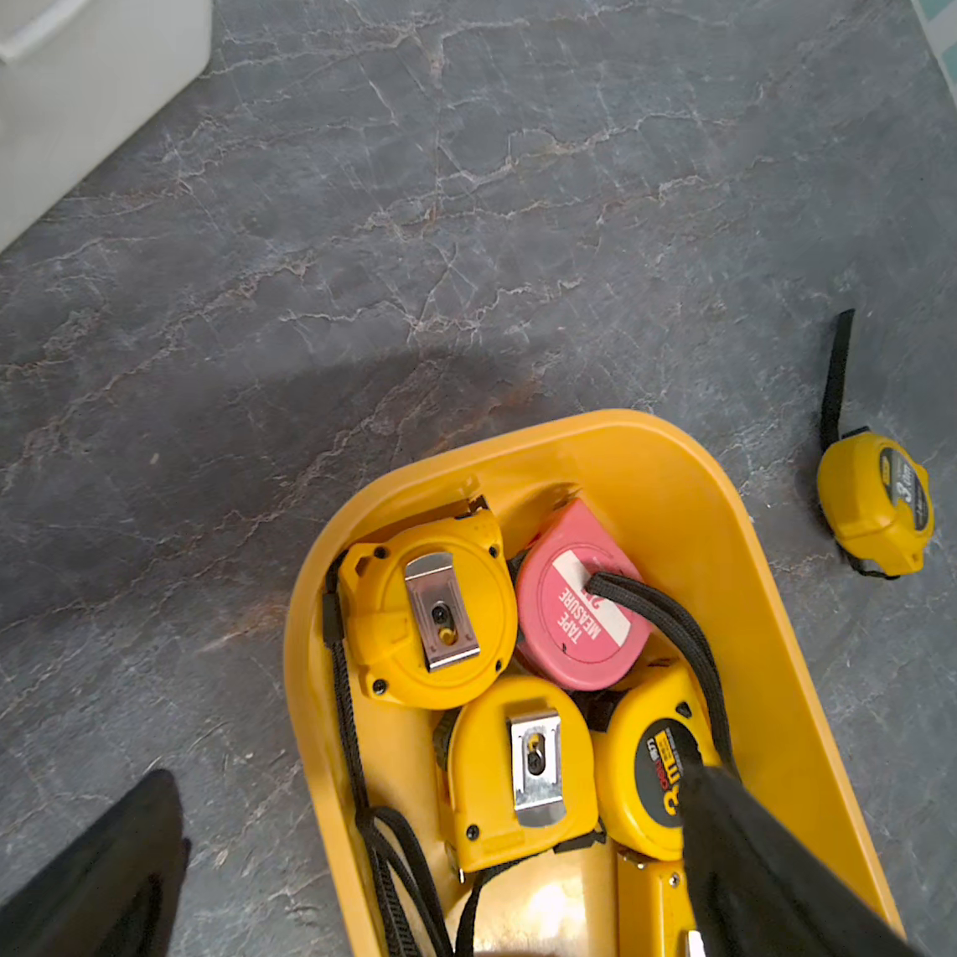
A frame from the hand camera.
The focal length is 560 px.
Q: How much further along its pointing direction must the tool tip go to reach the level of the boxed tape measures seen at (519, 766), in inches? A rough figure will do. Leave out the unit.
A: 3
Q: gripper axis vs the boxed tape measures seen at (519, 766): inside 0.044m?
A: No.
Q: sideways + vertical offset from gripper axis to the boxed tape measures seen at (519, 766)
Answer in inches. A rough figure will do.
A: right by 1, then down by 3
